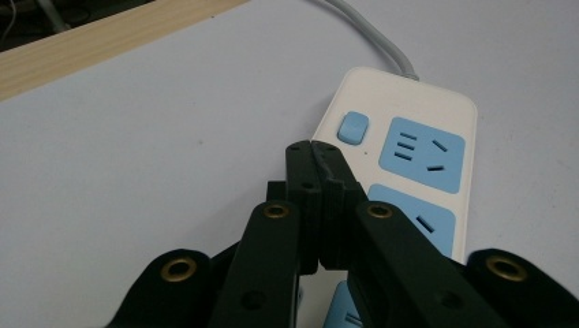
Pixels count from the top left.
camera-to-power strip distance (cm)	12.7
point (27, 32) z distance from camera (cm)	126.6
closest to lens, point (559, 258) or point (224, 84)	point (559, 258)
